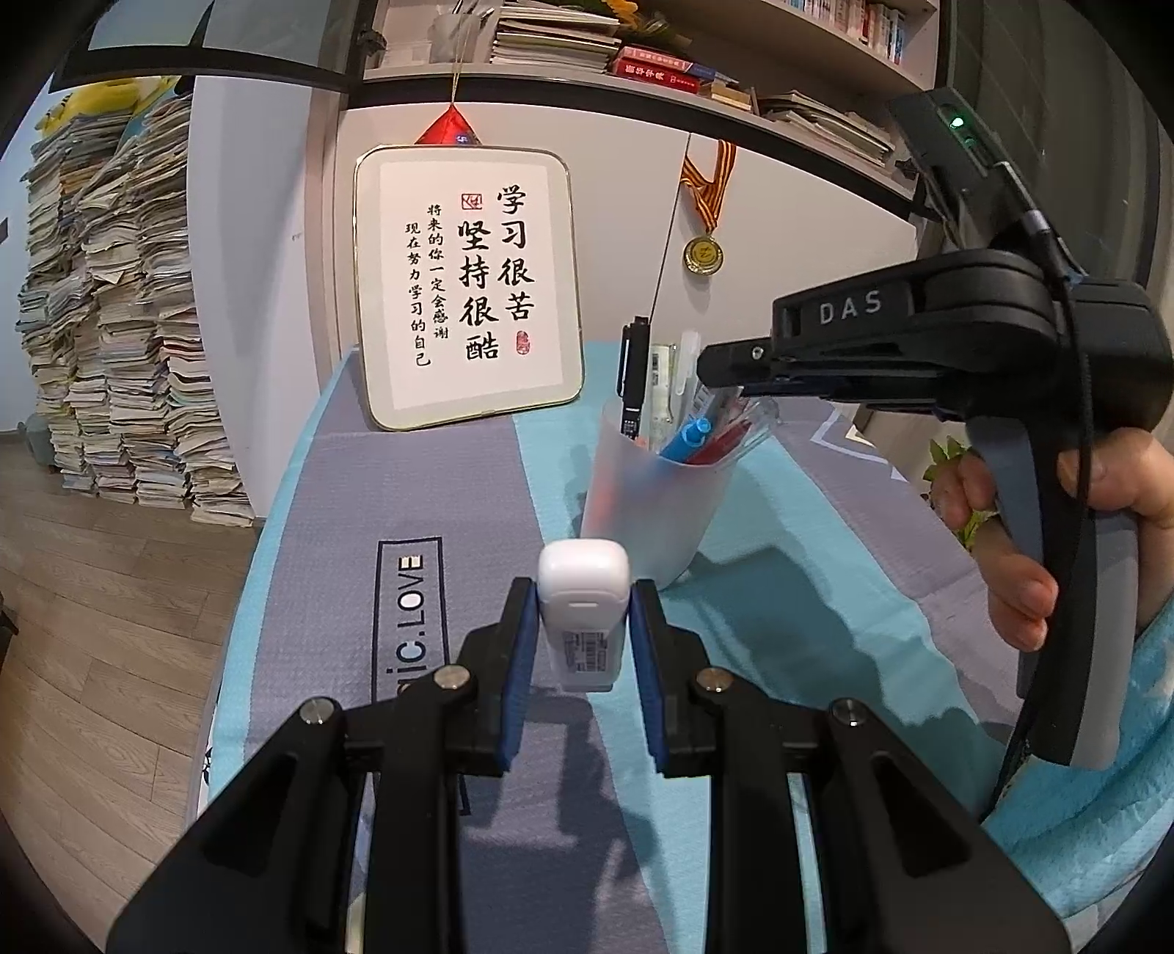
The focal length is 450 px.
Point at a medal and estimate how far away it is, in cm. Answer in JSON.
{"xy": [703, 253], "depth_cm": 62.5}
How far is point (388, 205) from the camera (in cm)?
27.9
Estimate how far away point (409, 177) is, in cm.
28.1
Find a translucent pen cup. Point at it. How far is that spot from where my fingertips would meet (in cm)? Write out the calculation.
Where the fingertips would meet: at (588, 596), depth ≈ 13.1 cm
Translucent pen cup: at (654, 505), depth ≈ 21.1 cm
Forward = object depth − fingertip depth = 21.1 − 13.1 = 8.0 cm
Right of the fingertips ≈ 3.1 cm
Down from the fingertips ≈ -2.3 cm
Straight-line distance = √(forward² + right² + down²) = √(8.0² + 3.1² + (-2.3)²) = 8.9 cm
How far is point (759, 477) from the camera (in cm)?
36.4
